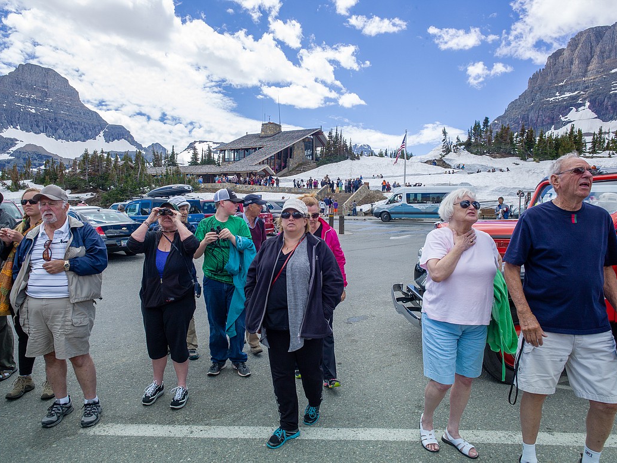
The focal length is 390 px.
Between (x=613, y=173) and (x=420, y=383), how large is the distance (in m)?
2.85

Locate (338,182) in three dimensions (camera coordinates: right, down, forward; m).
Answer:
(3.45, -5.56, 44.51)

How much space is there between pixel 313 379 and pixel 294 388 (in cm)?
19

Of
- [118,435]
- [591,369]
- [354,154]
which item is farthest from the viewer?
[354,154]

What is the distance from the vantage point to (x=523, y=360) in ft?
8.03

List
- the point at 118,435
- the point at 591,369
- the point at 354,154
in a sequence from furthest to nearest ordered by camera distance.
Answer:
the point at 354,154
the point at 118,435
the point at 591,369

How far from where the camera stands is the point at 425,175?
49.6m

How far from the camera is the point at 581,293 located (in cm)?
229

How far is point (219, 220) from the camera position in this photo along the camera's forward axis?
3898 mm

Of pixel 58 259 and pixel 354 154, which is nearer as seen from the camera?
pixel 58 259

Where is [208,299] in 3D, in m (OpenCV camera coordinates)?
(-0.99, 0.67, 3.82)

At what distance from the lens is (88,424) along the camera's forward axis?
116 inches

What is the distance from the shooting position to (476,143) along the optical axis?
235ft

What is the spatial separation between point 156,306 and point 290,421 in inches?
55.7

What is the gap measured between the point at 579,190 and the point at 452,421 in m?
1.73

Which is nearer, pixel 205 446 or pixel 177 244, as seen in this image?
pixel 205 446

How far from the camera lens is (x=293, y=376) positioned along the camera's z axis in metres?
2.82

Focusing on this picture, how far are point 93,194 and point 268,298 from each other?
4337 centimetres

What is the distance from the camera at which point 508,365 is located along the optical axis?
12.1 ft

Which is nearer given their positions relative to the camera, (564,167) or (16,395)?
(564,167)

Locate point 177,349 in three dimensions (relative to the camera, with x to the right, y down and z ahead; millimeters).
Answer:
(-1113, 998, 3266)

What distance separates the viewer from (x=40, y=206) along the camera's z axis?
2.98 metres

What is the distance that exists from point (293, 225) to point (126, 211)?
16.5 metres
